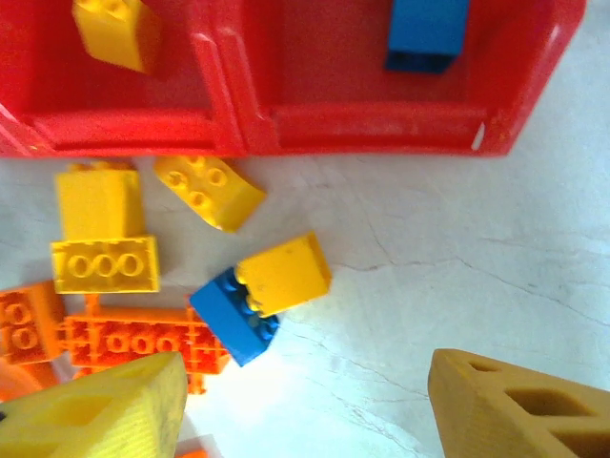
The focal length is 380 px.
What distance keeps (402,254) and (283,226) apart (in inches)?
2.76

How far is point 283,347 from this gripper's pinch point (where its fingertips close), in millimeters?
143

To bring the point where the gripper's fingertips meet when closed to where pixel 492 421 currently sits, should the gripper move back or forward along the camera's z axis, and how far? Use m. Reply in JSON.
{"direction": "back", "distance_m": 0.028}

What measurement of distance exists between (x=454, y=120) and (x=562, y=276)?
0.113 m

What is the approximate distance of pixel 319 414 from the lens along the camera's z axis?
9.14 inches

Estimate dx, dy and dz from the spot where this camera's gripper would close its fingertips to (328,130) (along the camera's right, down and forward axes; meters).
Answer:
(0.011, -0.080, 0.076)

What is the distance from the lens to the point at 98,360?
22.4 centimetres

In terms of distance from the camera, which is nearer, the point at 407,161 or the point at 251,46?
the point at 251,46

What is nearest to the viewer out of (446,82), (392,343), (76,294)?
(446,82)

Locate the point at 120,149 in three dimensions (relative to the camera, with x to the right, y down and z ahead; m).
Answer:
(-0.093, -0.042, 0.191)

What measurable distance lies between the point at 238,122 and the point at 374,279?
11.5cm

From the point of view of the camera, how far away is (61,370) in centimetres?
25.1

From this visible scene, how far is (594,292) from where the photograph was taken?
20.0cm

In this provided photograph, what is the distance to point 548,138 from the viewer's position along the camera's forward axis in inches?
7.61

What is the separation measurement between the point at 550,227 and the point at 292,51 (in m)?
0.168

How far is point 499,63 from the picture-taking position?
14.8 centimetres

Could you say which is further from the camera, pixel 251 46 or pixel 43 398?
pixel 251 46

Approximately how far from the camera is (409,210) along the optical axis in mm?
208

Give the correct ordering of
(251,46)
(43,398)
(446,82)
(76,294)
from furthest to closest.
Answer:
(76,294) → (446,82) → (251,46) → (43,398)

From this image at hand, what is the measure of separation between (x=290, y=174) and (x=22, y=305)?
0.183 metres

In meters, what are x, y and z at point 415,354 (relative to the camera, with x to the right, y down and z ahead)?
(0.067, 0.073, 0.218)

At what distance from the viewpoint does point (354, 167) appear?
8.25 inches

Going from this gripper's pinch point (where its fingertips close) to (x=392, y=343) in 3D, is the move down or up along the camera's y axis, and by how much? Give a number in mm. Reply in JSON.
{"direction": "down", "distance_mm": 32}

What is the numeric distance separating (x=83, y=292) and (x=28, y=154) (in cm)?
8.2

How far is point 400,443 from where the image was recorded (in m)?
0.227

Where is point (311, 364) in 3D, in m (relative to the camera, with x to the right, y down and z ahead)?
(0.006, 0.082, 0.229)

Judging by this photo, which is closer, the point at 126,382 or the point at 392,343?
the point at 126,382
